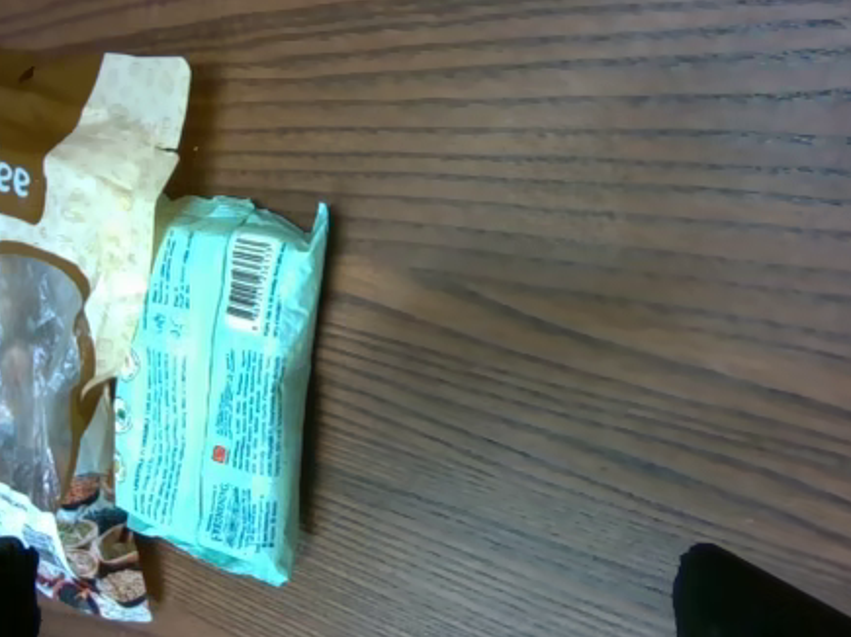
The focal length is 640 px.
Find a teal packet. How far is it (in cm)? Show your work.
Position in the image: (214, 372)
Endpoints: (196, 556), (232, 198)
Span in pixels = sqrt((232 - 196)^2 + (556 - 198)^2) = 360 px
Actual span ≈ 12.2 cm
Distance = focal length * actual span / span in pixels = 640 * 12.2 / 360 = 21.7 cm
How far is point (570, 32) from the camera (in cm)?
16.4
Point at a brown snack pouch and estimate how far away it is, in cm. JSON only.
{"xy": [22, 141], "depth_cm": 21.0}
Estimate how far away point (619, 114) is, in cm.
16.3
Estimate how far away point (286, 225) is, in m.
0.198
